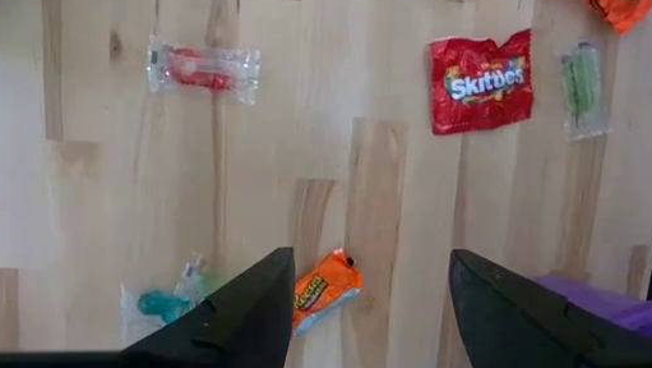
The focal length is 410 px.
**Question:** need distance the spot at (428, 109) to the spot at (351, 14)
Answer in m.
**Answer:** ~0.090 meters.

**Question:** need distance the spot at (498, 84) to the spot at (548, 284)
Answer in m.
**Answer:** ~0.157 meters.

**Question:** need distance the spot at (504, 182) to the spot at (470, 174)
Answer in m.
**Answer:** ~0.030 meters.

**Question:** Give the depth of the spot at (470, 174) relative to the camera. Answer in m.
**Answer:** ~0.325 meters.

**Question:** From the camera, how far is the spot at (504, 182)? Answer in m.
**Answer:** ~0.328 meters.

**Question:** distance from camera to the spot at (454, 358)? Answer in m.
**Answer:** ~0.345 meters.

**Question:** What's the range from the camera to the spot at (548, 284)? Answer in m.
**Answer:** ~0.312 meters.

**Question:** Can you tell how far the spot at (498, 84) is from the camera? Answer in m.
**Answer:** ~0.301 meters.

